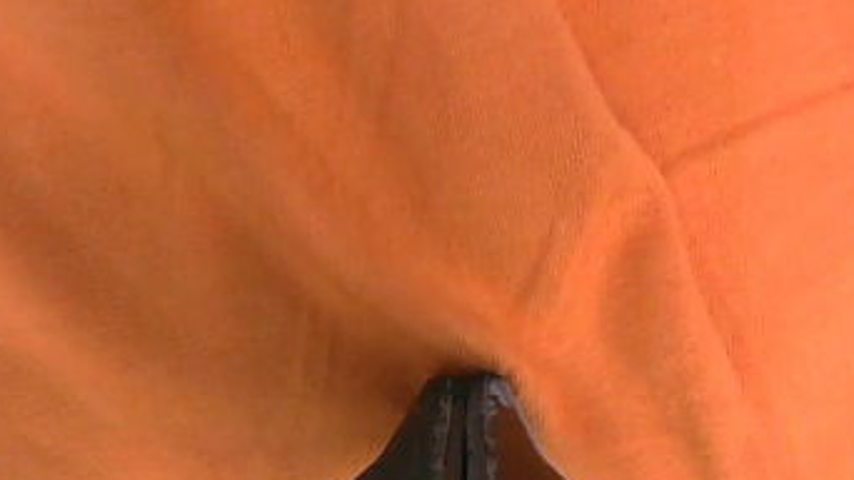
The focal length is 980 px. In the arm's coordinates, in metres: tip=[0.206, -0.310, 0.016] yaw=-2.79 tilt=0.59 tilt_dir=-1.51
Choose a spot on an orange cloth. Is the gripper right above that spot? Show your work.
Orange cloth: pixel (273, 51)
Spot straight below the gripper: (461, 392)
Offset right in the picture ~ -0.026 m
Offset up in the picture ~ 0.053 m
Picture right, in the arm's axes = (cos(yaw), sin(yaw)) = (cos(-2.79), sin(-2.79)) = (-0.939, -0.344)
Picture up, in the arm's axes = (-sin(yaw), cos(yaw)) = (0.344, -0.939)
Move = offset right * picture right + offset up * picture up = -0.026 * (-0.939, -0.344) + 0.053 * (0.344, -0.939) = (0.043, -0.041) m
Target = tip + move = (0.206, -0.310) + (0.043, -0.041) = (0.249, -0.351) m
Distance to move = sqrt(0.043**2 + (-0.041)**2) = 0.059 m
Lined up (within 0.02 m)? 0.059 >= 0.02, so no
